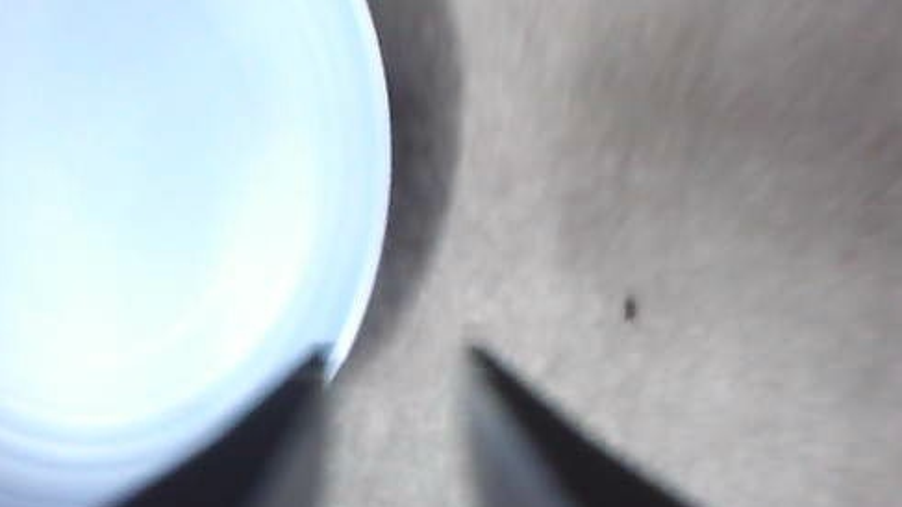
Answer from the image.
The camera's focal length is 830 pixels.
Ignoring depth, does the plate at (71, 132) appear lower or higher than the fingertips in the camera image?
higher
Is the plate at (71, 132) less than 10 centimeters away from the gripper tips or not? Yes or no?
no
